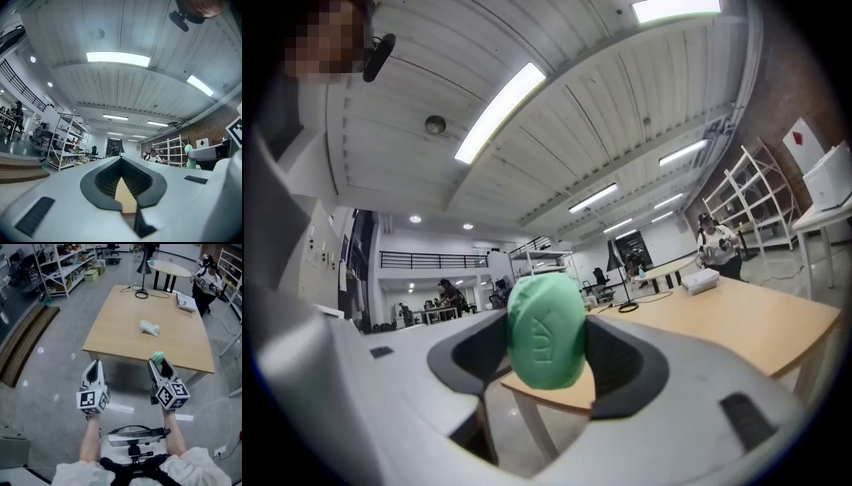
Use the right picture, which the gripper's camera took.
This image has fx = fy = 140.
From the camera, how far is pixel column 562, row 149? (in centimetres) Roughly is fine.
208 cm
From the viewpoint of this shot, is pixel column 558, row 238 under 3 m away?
nope
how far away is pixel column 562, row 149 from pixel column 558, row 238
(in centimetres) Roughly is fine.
361 cm
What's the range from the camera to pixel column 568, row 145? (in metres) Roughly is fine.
2.03 m
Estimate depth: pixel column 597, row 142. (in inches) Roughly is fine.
81 in
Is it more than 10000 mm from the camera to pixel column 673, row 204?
nope
